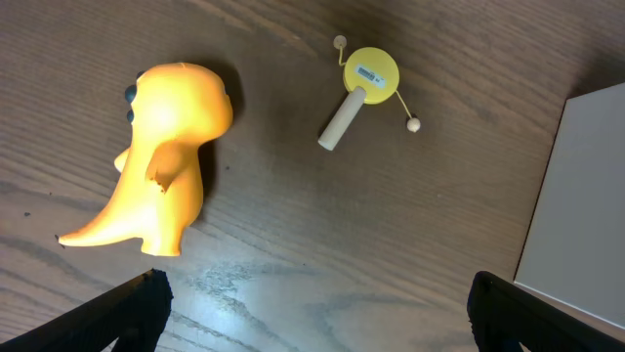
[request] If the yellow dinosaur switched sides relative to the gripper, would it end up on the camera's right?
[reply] Yes
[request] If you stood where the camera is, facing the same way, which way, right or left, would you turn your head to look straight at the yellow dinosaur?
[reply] Left
